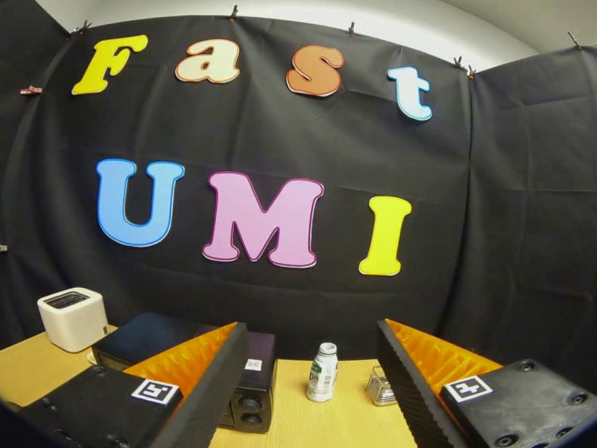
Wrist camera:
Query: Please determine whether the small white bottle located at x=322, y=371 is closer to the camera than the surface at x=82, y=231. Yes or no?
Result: yes
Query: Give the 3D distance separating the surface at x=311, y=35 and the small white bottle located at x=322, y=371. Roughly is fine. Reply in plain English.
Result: The distance is about 47 inches.
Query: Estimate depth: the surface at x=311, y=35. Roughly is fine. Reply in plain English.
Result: Around 31 inches.
